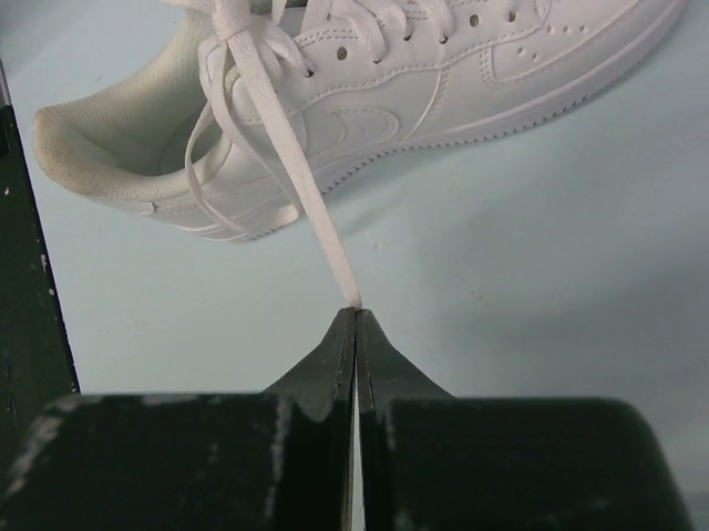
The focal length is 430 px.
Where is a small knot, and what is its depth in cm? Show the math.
Pixel: (229, 17)
Edge pixels: (213, 21), (249, 21)
Size in the image = 249 - 213 = 36 px
Physical size ≈ 1.2 cm
Distance = focal length × physical size / size in the image = 430 × 1.2 / 36 = 14.3 cm
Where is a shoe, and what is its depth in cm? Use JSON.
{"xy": [328, 85], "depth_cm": 15.5}
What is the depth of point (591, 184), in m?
0.206
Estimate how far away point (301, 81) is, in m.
0.151
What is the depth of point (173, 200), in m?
0.189
